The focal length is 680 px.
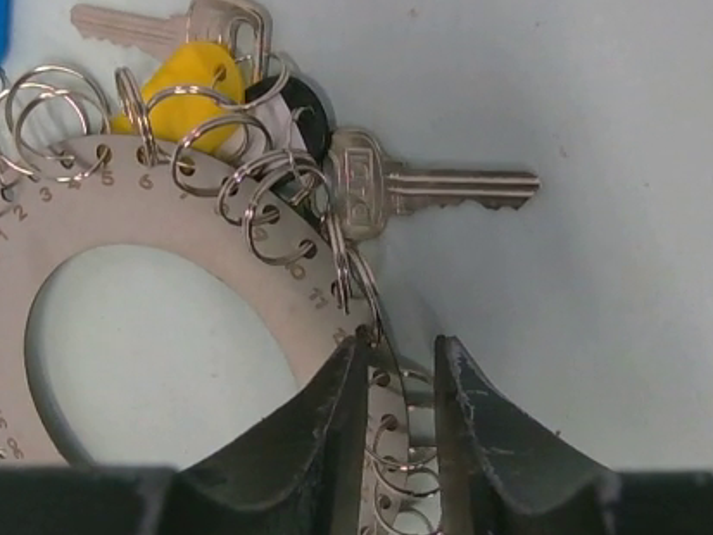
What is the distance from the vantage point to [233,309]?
0.565ft

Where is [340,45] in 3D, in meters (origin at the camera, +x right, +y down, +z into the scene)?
(-0.003, -0.047, 0.144)

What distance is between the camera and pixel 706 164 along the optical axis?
0.399ft

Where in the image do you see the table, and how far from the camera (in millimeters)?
(712, 59), 117 millimeters

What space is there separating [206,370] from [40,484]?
0.488ft

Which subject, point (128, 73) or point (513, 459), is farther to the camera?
point (128, 73)

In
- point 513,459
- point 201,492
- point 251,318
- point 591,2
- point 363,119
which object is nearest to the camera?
point 201,492

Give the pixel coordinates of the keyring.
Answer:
[176, 214]

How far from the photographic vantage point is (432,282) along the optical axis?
0.150 meters

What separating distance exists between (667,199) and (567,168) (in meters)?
0.020

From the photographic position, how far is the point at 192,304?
17.7 cm

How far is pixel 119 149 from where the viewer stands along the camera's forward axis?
6.63 inches

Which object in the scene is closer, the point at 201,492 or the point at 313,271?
the point at 201,492

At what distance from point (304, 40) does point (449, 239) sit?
53 millimetres

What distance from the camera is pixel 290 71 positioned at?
0.490ft

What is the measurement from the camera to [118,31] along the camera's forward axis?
0.163m

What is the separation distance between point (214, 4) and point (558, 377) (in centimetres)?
11.1

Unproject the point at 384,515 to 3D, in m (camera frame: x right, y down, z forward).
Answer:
(0.007, 0.062, 0.169)

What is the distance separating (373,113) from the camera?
14.5 cm
